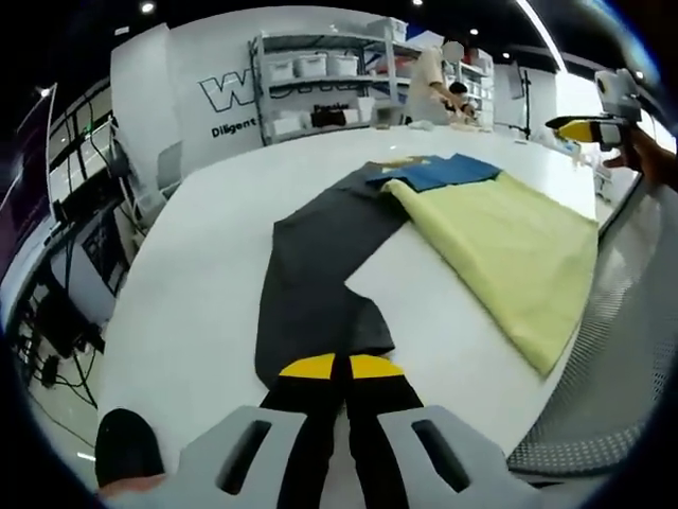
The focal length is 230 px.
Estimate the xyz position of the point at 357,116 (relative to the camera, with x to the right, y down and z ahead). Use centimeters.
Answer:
(15.6, -156.8, 221.8)

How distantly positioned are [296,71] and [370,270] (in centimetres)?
244.7

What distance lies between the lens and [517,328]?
118 mm

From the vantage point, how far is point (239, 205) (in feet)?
1.139

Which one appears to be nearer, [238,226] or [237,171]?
[238,226]

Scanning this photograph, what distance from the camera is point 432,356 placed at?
120mm

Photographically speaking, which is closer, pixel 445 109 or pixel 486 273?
pixel 486 273

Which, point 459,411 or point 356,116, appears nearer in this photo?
point 459,411

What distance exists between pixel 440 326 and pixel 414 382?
0.147 feet

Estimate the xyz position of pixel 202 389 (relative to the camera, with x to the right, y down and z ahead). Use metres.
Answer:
(-0.093, 0.090, 0.107)

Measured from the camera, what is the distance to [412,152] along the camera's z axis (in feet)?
1.805

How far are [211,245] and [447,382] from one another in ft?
0.937

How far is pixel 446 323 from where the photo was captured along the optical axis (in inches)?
5.42

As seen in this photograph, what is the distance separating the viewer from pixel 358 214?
265 mm

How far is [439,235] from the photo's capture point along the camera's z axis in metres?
0.195

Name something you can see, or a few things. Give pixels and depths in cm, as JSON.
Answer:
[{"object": "white table", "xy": [191, 297], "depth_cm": 17.8}, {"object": "grey sleeve", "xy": [313, 292], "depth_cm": 16.9}]

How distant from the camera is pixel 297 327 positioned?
14.1 centimetres

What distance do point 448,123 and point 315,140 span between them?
129.1 centimetres
